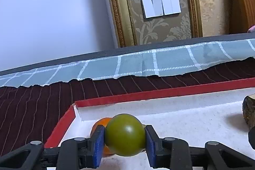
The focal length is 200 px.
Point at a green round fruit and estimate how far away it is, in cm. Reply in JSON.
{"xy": [124, 135], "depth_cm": 13.5}
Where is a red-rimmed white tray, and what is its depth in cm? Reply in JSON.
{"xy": [170, 111], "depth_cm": 27.1}
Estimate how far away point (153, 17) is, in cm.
81.4
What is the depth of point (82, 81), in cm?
41.4
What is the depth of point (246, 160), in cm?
7.1
